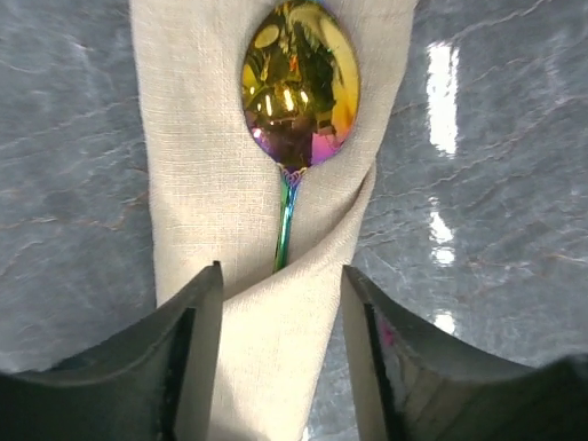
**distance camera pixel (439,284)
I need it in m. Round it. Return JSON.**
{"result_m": 0.22}

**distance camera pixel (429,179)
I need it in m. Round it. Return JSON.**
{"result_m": 0.19}

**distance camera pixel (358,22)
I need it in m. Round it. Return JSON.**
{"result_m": 0.14}

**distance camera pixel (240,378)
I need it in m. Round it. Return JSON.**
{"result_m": 0.23}

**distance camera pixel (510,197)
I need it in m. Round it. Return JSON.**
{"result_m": 0.19}

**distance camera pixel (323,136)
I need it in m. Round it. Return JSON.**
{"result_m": 0.16}

